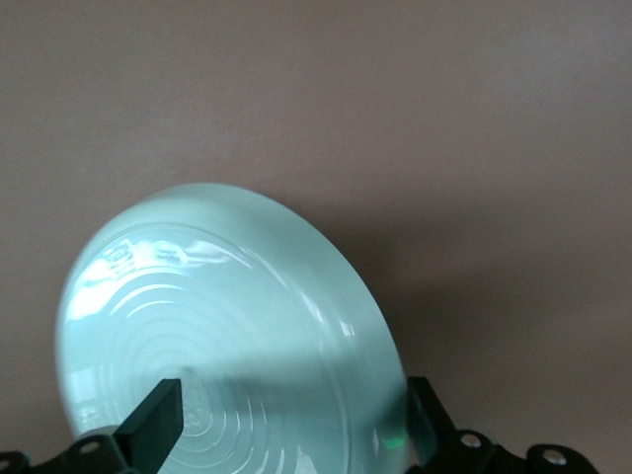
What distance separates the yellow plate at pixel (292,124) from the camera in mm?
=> No yellow plate in this image.
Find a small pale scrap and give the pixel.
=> No small pale scrap visible.
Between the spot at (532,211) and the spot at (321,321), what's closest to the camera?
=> The spot at (321,321).
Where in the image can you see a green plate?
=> (228,315)
